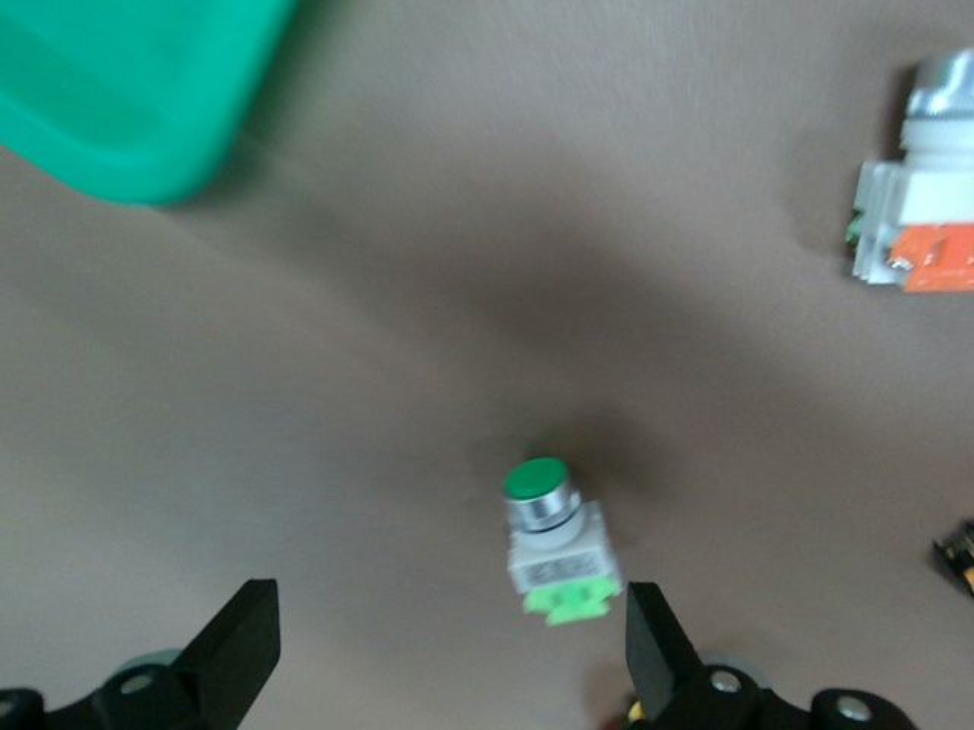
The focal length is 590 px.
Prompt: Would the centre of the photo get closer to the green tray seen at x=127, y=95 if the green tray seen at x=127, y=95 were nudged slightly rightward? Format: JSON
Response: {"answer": "yes"}

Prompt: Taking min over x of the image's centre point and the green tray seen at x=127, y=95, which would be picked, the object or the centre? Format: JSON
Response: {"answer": "the object"}

